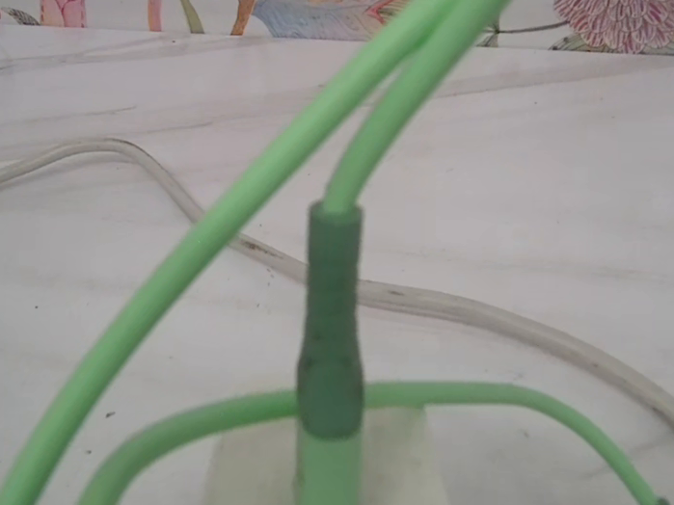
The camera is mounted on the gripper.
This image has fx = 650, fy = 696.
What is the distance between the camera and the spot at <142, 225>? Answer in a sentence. The spot at <142, 225> is at a depth of 29.1 centimetres.
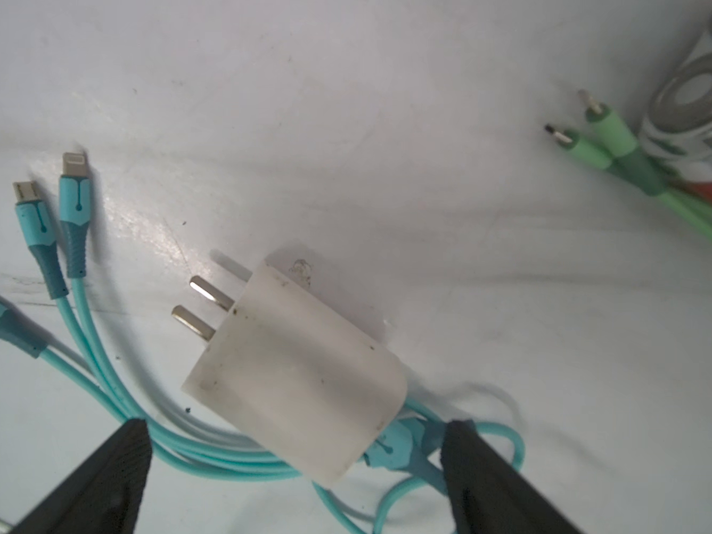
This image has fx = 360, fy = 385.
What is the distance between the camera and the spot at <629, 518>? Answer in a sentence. The spot at <629, 518> is at a depth of 18.9 centimetres.
